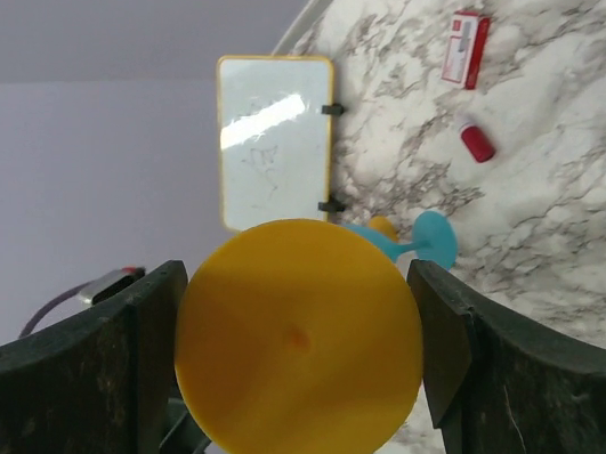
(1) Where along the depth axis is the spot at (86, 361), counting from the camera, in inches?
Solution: Roughly 3.2in.
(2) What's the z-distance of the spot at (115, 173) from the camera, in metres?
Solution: Close to 0.868m.
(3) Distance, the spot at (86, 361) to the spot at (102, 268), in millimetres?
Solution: My estimate is 831mm.
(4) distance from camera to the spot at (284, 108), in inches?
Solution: The camera is 26.9in from the spot at (284, 108).
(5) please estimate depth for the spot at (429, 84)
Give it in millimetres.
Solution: Depth: 494mm.
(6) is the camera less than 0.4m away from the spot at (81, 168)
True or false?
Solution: False
